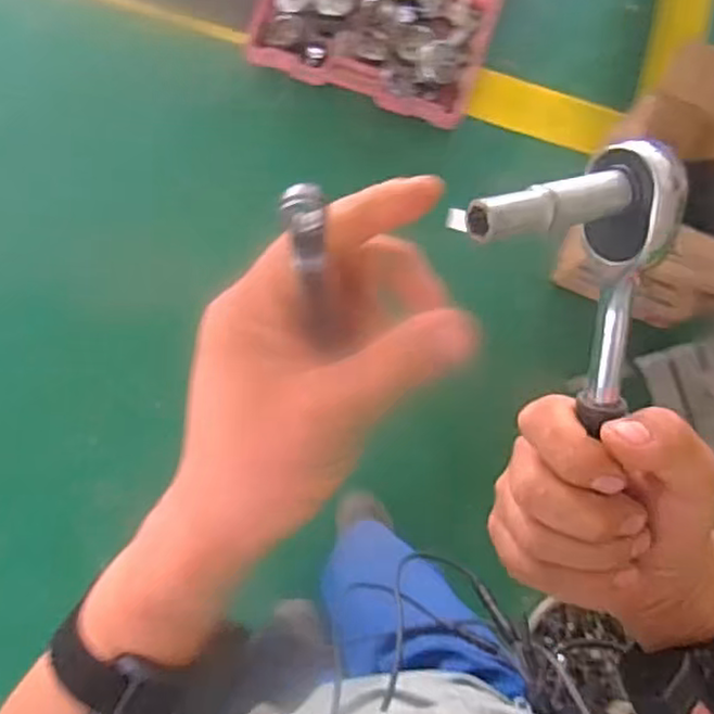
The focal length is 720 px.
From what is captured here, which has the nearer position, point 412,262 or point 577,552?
point 412,262

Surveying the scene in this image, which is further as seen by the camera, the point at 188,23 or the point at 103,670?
the point at 188,23

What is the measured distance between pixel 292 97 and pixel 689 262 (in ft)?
2.72

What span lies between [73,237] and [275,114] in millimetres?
491

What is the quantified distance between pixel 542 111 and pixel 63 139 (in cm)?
99.1

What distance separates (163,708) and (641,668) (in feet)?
0.75

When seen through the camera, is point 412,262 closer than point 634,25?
Yes

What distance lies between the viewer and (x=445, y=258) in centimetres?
147.4

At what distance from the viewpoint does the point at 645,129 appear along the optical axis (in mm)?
1464

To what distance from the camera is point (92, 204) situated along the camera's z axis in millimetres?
1449

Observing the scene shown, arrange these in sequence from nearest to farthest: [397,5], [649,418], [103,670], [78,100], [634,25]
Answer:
[103,670] < [649,418] < [78,100] < [397,5] < [634,25]

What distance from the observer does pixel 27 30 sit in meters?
1.45

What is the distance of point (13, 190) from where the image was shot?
56.36 inches

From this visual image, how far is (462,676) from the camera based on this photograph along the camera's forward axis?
635 millimetres

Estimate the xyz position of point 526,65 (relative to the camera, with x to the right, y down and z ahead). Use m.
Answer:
(0.362, -0.630, 1.587)

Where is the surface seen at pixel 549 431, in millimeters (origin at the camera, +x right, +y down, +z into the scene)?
(81, 31, 316)

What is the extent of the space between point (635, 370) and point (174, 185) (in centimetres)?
95.5

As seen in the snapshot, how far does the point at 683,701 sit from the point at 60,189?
4.677ft

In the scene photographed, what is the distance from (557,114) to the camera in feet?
5.03

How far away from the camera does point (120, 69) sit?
1429 millimetres

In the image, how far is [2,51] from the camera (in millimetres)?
1447

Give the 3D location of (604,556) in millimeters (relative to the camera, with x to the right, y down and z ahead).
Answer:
(106, 85, 324)

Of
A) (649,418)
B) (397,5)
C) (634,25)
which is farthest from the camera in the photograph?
(634,25)
